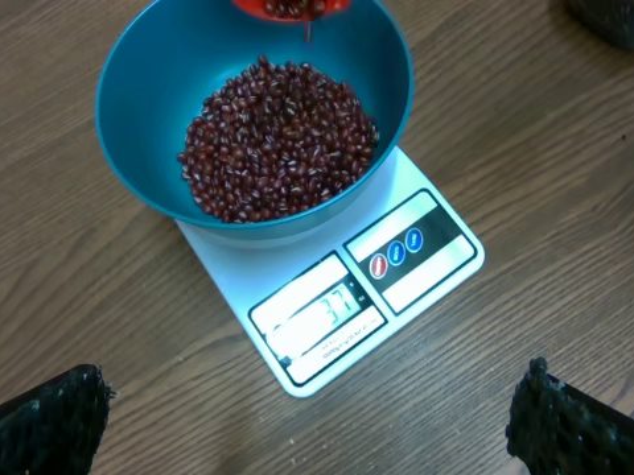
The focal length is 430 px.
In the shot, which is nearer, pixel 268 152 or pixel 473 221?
pixel 268 152

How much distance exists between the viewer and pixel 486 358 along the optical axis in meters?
0.263

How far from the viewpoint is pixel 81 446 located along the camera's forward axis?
86 mm

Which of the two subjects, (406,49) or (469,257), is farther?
(469,257)

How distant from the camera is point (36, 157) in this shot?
342 millimetres

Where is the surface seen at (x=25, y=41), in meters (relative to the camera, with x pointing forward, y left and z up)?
(0.387, 0.265, 0.179)

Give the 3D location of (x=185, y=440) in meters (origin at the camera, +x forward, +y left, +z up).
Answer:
(0.261, 0.080, -0.124)

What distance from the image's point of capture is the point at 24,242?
316 millimetres

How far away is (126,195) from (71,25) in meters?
0.193

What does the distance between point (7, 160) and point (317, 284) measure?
0.278m

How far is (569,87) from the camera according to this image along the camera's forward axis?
0.324 m

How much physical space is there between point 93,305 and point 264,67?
0.202 metres

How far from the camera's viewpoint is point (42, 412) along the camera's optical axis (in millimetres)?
74

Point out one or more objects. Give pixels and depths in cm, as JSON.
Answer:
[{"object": "blue bowl", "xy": [255, 120], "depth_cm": 27.2}, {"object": "white scale", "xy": [341, 297], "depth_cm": 26.5}]

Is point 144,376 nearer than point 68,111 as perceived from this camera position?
Yes

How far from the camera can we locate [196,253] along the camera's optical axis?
0.914 feet

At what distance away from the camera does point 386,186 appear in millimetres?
283

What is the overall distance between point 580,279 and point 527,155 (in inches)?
3.70
